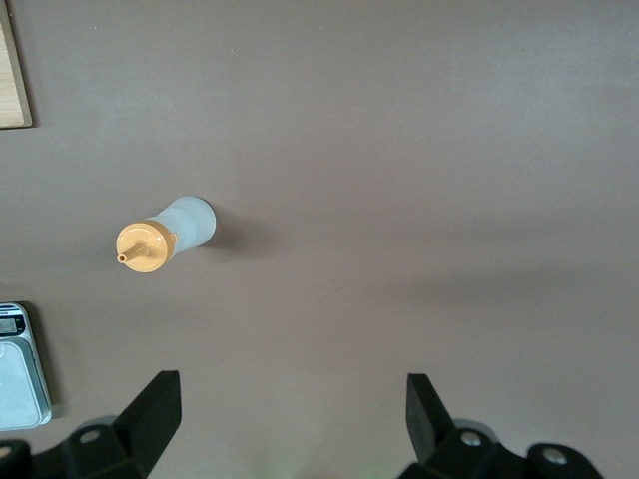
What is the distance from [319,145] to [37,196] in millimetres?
404

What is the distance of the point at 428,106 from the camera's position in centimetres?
50.7

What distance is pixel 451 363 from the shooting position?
593 millimetres

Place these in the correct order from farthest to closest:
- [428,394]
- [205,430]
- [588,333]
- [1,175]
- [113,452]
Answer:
[205,430]
[588,333]
[1,175]
[428,394]
[113,452]

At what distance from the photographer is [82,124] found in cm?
51.8

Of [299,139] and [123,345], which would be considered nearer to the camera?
[299,139]

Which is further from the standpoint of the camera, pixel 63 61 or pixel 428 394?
pixel 63 61

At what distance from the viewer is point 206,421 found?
0.622m

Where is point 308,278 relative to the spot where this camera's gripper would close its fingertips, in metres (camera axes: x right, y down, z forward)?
(-0.010, -0.005, 0.400)

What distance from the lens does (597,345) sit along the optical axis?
0.583 meters

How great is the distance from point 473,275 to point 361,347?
0.647 ft

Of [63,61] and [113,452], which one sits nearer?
[113,452]

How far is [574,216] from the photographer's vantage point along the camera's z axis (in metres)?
0.538

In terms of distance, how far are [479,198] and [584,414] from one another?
0.400 metres

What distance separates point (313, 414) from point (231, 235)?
316 millimetres

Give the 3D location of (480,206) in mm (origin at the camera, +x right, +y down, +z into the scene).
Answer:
(221, -49, 537)

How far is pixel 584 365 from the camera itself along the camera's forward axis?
591 mm

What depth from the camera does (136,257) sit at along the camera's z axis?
1.231 feet

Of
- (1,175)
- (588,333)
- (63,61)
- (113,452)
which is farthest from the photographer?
(588,333)

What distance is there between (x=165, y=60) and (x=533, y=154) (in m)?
0.505

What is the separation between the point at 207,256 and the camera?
558 mm

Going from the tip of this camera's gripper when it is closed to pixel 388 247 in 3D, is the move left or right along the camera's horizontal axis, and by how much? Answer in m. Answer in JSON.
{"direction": "right", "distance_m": 0.106}

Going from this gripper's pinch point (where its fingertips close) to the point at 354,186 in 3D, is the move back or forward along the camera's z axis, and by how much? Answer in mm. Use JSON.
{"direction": "forward", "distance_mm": 369}

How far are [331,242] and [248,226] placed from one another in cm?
12.1

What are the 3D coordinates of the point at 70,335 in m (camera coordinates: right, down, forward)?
(-0.387, 0.146, 0.589)

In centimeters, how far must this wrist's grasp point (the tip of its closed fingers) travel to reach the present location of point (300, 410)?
49.9

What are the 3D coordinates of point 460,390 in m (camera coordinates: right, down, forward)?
(0.218, 0.235, 0.604)
